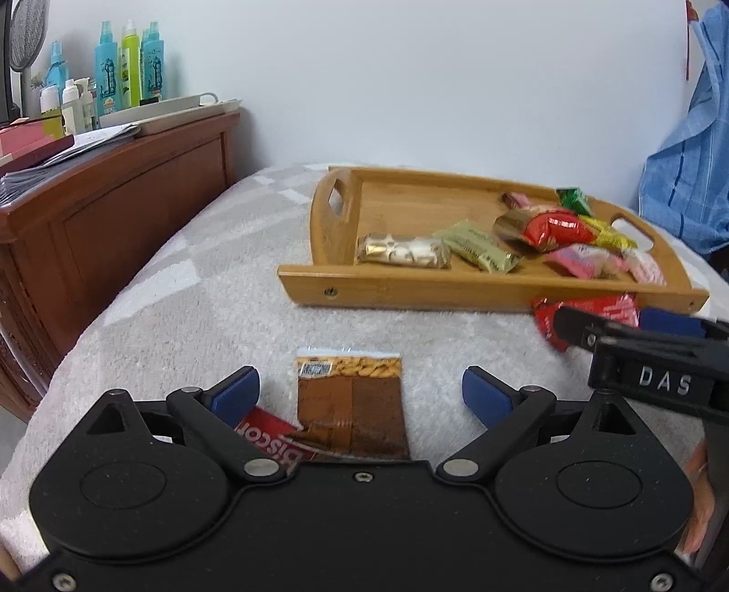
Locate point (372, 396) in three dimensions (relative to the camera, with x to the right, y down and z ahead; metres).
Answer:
(0.004, 0.048, 0.146)

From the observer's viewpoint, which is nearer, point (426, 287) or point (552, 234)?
point (426, 287)

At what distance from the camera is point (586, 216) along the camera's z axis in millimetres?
318

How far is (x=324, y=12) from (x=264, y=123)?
253 mm

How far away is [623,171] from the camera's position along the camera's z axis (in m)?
0.586

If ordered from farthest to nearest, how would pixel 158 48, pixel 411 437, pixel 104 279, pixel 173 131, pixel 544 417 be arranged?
pixel 158 48, pixel 173 131, pixel 104 279, pixel 411 437, pixel 544 417

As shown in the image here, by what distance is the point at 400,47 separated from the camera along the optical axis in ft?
1.662

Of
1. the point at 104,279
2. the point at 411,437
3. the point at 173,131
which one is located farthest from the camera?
the point at 173,131

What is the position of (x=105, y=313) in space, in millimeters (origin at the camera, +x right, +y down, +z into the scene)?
(-215, 21, 225)

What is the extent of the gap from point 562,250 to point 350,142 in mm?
489

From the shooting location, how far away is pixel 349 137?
0.609 metres

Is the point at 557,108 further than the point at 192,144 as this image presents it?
Yes

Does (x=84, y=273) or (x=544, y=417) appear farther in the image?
(x=84, y=273)

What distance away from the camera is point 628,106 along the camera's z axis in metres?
0.500

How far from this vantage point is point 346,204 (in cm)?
31.9

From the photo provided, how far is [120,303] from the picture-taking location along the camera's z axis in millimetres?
233

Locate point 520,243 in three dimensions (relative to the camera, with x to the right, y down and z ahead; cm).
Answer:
(13.7, -3.9, 27.3)

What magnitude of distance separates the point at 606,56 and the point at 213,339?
0.838 meters

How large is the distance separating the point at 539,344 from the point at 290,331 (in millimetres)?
152

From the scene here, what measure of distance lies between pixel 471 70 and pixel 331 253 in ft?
1.770

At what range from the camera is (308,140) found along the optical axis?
61.4 centimetres

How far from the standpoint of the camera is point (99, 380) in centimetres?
16.3

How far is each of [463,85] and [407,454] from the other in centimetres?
63.2
